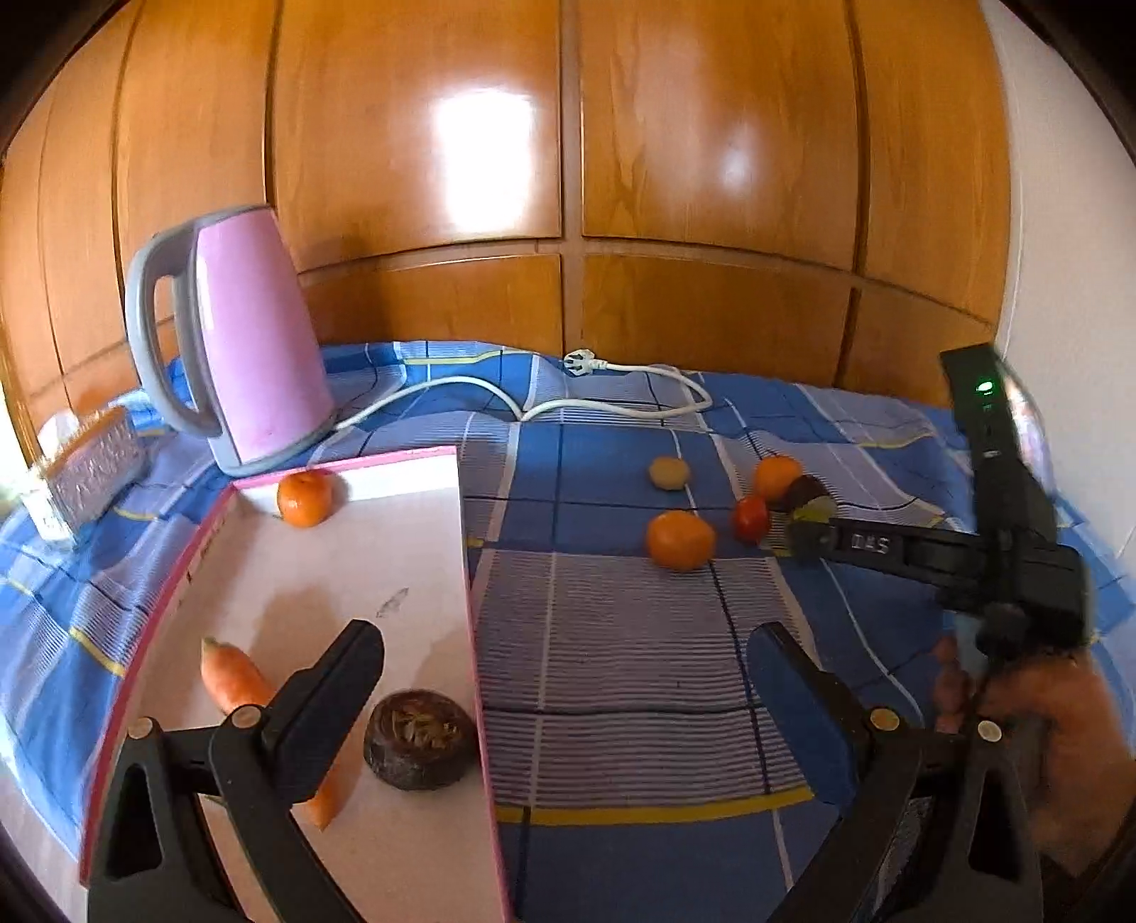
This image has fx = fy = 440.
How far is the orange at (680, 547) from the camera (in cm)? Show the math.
Real span: about 3.4 cm
Edge pixels: (680, 510), (680, 571)
Span in pixels = 571 - 510 = 61 px
Distance = focal length * real span / span in pixels = 440 * 3.4 / 61 = 24.5 cm
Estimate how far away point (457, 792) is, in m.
0.132
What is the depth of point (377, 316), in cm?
47.9
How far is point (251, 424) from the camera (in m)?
0.307
